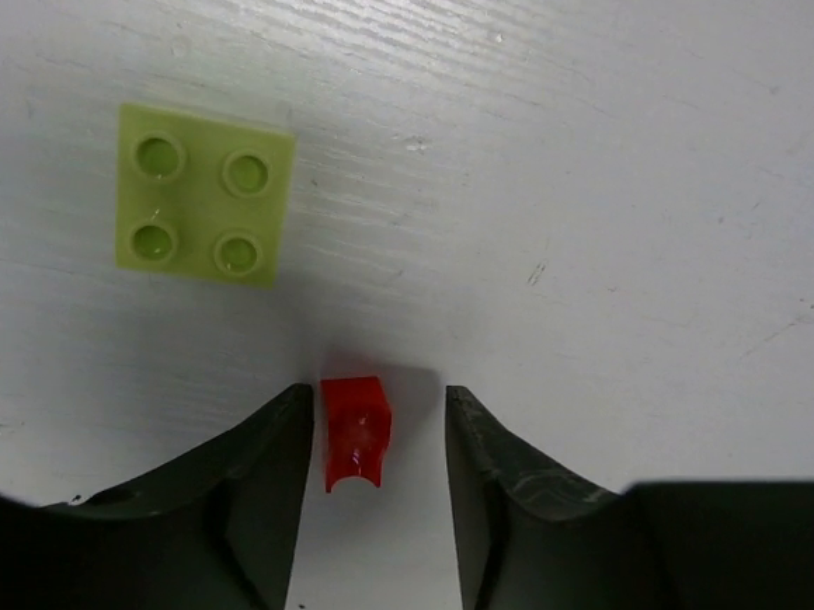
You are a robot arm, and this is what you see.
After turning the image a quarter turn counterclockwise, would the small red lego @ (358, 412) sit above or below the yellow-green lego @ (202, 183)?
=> Above
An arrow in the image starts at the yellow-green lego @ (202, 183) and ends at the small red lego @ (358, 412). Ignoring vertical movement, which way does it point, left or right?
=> Right
